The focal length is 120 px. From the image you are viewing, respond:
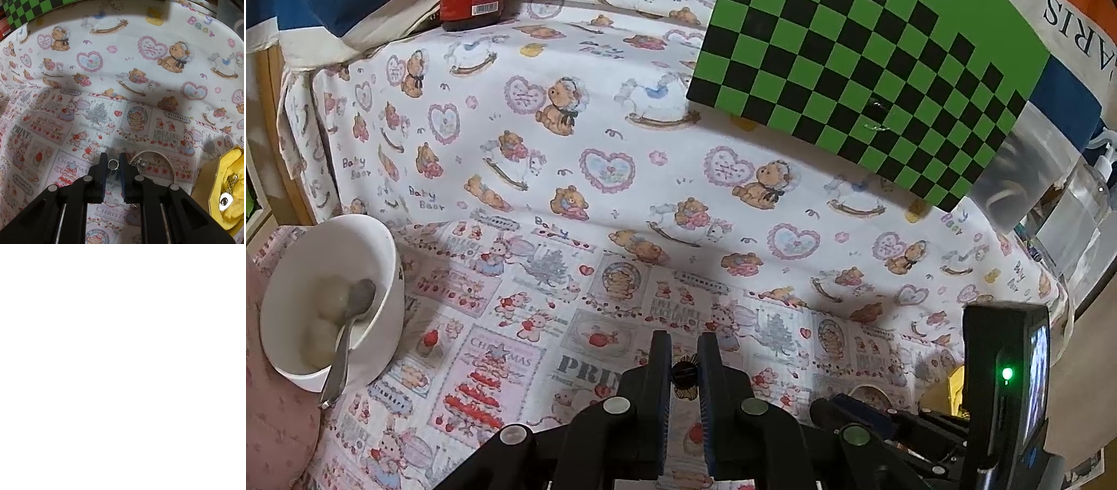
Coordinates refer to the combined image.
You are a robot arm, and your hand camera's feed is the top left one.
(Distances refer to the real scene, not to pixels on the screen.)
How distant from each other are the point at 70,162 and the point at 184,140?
148 mm

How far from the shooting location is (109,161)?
0.122m

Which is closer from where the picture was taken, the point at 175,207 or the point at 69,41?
the point at 175,207

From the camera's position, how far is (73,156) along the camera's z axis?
4.82 inches

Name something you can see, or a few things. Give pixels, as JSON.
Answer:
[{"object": "silver ring", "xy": [113, 164]}]

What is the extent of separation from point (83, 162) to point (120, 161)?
0.044 meters

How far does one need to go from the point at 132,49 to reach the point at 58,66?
0.361 ft

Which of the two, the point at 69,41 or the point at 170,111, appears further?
the point at 170,111

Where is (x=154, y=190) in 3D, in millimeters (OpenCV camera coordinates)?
(23, 45, 66)

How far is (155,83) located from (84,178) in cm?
12.4

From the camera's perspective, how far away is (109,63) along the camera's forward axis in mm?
120

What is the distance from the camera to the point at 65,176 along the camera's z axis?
10.9 cm

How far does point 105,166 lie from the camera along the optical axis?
3.71 inches

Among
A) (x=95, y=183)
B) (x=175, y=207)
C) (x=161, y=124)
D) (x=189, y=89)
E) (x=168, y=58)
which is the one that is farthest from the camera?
(x=161, y=124)

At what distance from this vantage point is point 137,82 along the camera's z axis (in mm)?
136

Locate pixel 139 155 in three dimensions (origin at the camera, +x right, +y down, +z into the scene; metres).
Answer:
(0.021, 0.038, 0.129)

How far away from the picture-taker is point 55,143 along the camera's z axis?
0.129 metres

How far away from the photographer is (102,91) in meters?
0.167
